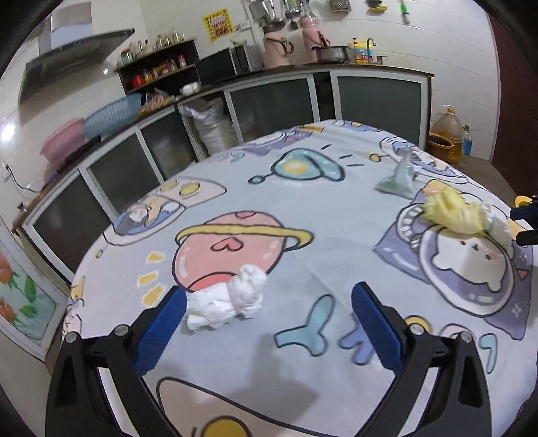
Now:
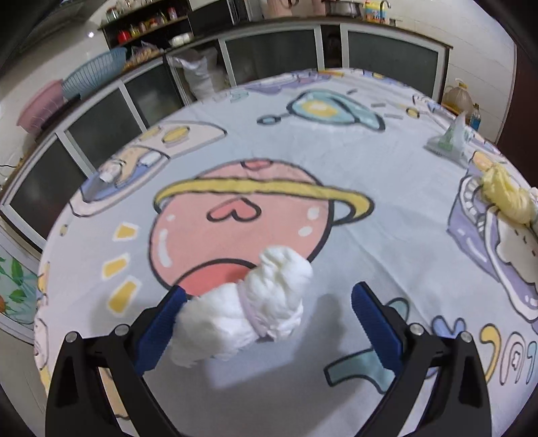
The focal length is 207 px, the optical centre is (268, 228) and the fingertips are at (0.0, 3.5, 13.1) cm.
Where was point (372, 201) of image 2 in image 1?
[313, 235]
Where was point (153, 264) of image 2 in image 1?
[175, 276]
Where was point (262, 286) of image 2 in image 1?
[240, 284]
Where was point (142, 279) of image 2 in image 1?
[167, 284]
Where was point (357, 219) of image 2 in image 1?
[301, 246]
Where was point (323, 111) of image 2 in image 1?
[297, 169]
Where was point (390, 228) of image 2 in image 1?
[325, 251]
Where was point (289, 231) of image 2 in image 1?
[258, 256]
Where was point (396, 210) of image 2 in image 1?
[331, 239]
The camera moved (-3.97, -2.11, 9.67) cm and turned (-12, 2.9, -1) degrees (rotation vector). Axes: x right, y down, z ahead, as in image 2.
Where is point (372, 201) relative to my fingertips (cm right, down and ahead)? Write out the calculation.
In image 1: (313, 235)
Lens distortion: too large to triangulate
Estimated depth ≈ 15.4 cm
Right of the camera ≈ 8.5 cm
Down from the camera ≈ -2.3 cm
Offset = (right, down, depth) − fingertips = (8.5, -2.3, 15.4) − (0.0, 3.5, 13.1) = (8.5, -5.8, 2.3) cm
Between the fingers? no
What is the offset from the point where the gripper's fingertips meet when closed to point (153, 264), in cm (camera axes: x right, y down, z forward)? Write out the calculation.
In image 1: (175, 276)
Lens distortion: significant, but it mostly cancels in the depth
Without the rotation = (175, 276) rotated by (12, -2.9, 1) degrees = (164, 231)
Parallax in y = 231 − 264 = -33 px
Pixels from centre = 231 − 228 = 3 px
Depth = (focal length × move down − pixels from centre × move ahead) / parallax = (207 × (-2.11) − 3 × 9.67) / (-33) = (-436.77 − 29.01) / (-33) = -465.78 / (-33) = 14.1 cm
Right of the camera ≈ -8.9 cm
Down from the camera ≈ 2.8 cm
Offset = (right, down, depth) − fingertips = (-8.9, 2.8, 14.1) − (0.0, 3.5, 13.1) = (-8.9, -0.7, 1.0) cm
Between the fingers? no
